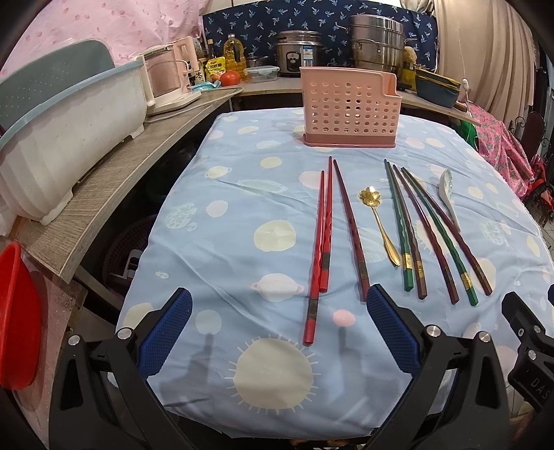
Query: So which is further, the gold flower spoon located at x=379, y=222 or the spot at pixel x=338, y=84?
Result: spot at pixel x=338, y=84
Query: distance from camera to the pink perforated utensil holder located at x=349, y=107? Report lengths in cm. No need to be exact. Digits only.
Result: 31
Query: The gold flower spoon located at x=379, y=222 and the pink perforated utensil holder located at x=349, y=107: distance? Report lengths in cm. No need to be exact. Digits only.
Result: 21
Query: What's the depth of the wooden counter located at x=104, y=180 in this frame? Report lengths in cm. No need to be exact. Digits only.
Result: 26
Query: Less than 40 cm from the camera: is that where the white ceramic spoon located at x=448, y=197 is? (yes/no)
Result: yes
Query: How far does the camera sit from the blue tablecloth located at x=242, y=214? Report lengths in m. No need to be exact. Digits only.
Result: 0.26
